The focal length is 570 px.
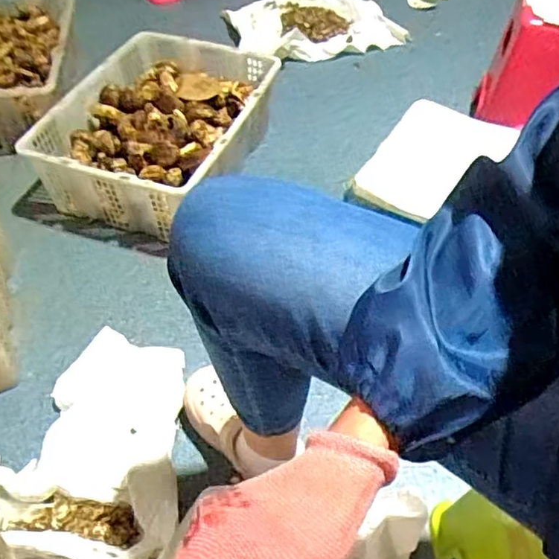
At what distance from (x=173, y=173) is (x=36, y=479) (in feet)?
1.858

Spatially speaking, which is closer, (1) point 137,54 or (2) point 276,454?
(2) point 276,454

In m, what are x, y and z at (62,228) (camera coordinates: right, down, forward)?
(-0.419, -0.097, 1.107)

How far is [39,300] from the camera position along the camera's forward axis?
0.970m

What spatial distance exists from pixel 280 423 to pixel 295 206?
0.866 ft

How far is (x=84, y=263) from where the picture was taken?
1.034 metres

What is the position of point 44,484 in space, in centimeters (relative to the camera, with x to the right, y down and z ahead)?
(-29.5, 25.8, 71.9)

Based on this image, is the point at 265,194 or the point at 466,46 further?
the point at 466,46

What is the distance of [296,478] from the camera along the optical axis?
0.293 metres

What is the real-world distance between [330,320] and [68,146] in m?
0.872

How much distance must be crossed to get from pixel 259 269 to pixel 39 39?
1125 millimetres

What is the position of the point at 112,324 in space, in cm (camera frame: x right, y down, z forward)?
(-27.8, 7.6, 95.9)

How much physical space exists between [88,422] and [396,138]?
59.3cm

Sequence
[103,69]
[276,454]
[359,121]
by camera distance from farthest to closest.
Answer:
[359,121], [103,69], [276,454]

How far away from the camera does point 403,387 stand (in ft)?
0.996

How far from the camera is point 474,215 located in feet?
1.140

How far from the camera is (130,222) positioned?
106.6cm

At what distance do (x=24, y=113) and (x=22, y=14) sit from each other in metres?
0.335

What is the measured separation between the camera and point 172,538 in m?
0.697

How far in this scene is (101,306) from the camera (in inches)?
38.35

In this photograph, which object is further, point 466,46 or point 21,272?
point 466,46

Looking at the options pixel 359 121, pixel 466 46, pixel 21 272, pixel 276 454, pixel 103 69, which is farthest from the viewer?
pixel 466 46

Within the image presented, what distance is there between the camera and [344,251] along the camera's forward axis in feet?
1.289
